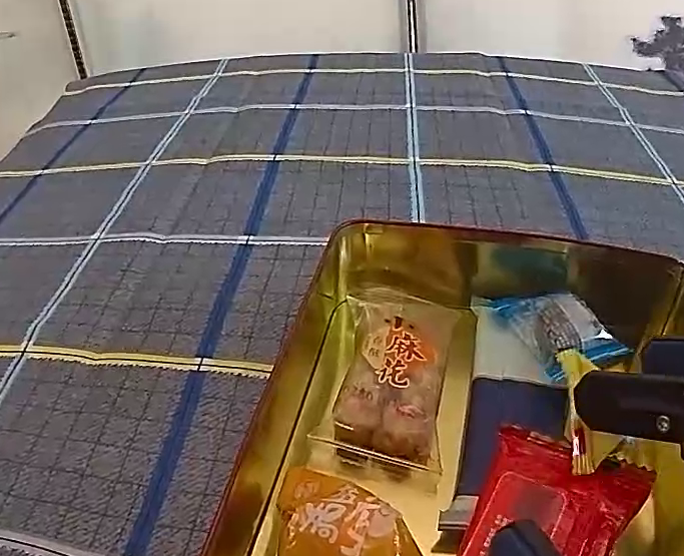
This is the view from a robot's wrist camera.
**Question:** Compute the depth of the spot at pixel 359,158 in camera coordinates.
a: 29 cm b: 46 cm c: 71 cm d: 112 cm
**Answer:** b

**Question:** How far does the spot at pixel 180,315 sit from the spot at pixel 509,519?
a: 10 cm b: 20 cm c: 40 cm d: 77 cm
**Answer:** b

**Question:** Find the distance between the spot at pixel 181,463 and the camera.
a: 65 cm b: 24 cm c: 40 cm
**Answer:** b

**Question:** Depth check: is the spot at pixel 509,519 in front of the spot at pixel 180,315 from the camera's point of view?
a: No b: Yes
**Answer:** b

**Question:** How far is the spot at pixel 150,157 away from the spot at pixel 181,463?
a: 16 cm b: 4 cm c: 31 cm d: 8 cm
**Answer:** c

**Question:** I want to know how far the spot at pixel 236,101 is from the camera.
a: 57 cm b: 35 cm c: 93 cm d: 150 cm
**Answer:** a

